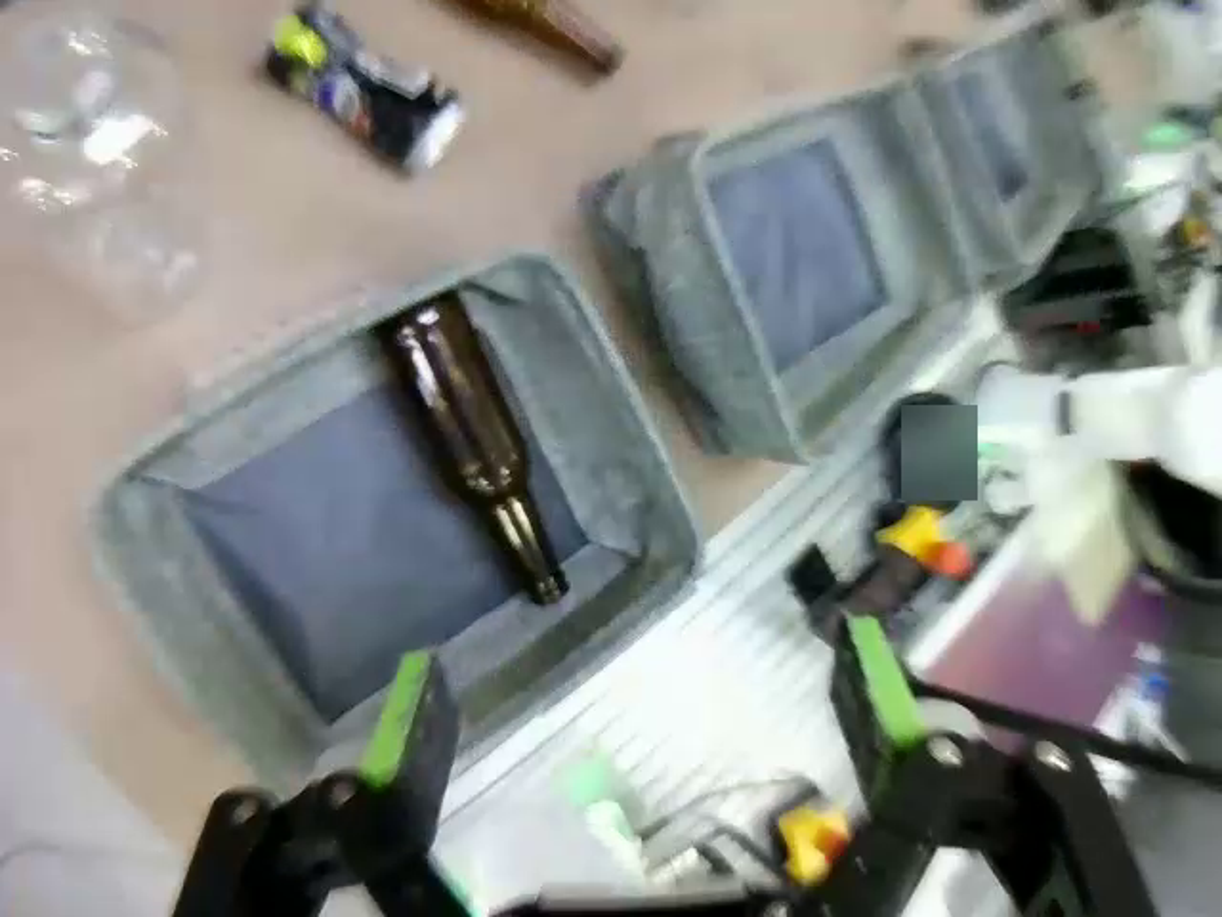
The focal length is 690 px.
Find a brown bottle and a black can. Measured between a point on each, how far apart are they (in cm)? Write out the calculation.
Brown bottle: at (474, 440), depth ≈ 37.1 cm
Black can: at (365, 90), depth ≈ 34.3 cm
Difference in the image plane ≈ 21.4 cm
Depth difference = 37.1 - 34.3 = 2.8 cm
Straight-line distance = sqrt(difference in the image plane^2 + depth difference^2) = sqrt(21.4^2 + 2.8^2) = 21.6 cm
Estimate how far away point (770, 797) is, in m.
0.729
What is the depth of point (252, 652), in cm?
35.9
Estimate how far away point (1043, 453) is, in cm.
79.1
